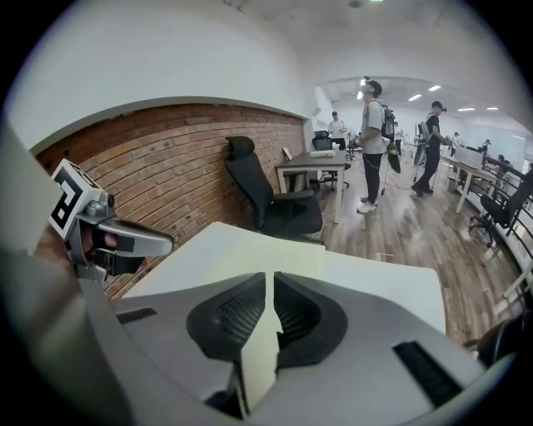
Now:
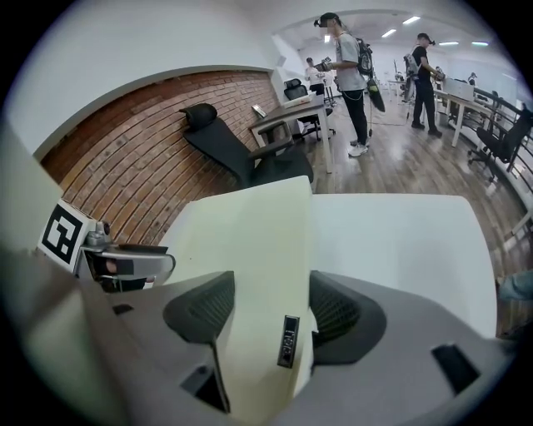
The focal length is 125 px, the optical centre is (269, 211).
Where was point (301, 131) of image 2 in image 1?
[318, 178]
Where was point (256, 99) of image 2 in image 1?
[287, 142]
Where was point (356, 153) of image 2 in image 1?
[364, 210]
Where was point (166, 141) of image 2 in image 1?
[206, 158]
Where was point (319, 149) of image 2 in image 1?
[331, 199]
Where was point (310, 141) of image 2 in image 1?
[324, 189]
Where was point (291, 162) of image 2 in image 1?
[306, 208]
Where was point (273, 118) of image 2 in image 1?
[298, 165]
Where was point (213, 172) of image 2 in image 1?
[236, 197]
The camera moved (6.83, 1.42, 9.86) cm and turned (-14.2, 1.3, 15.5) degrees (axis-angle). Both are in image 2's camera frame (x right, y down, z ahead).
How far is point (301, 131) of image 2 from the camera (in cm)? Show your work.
Match in image 1: (318, 178)
Lens distortion: too large to triangulate
Estimated depth ≈ 232.1 cm
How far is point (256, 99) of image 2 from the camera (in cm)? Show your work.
Match in image 1: (287, 142)
Lens distortion: too large to triangulate
Estimated depth ≈ 131.6 cm
